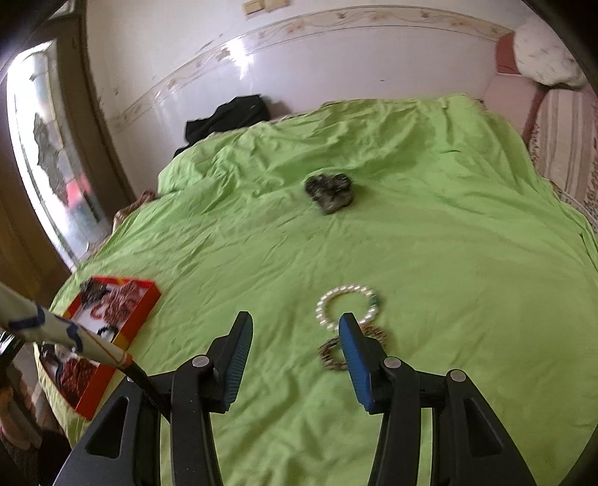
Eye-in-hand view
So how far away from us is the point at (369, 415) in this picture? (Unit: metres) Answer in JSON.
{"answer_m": 0.151}
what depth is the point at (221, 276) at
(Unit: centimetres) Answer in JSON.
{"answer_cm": 34.9}
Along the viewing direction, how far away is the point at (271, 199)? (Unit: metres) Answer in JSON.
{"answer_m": 0.503}
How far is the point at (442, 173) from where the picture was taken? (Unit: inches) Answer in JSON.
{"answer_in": 14.5}
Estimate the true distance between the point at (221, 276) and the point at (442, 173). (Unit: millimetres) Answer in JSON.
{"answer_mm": 457}
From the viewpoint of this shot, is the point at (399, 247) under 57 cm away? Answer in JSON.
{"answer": true}
